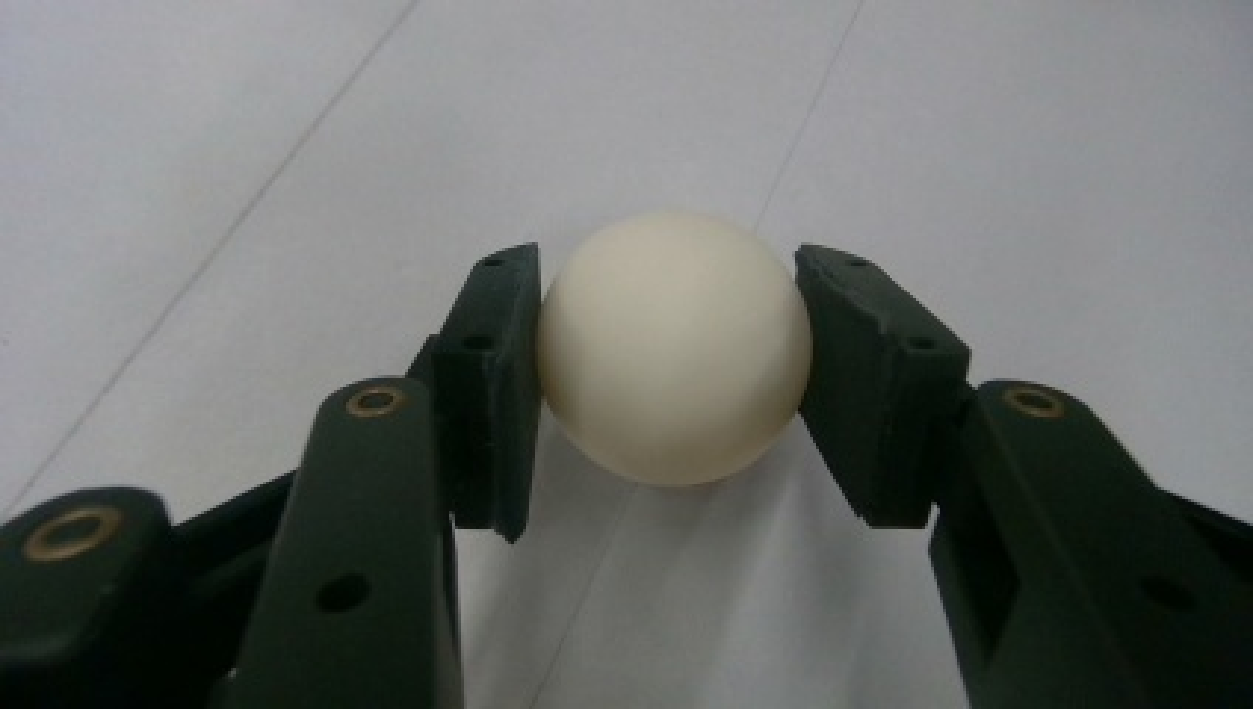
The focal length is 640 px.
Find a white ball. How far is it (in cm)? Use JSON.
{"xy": [675, 347], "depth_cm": 7.2}
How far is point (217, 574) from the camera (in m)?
0.063
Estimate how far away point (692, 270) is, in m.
0.075
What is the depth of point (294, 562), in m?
0.050
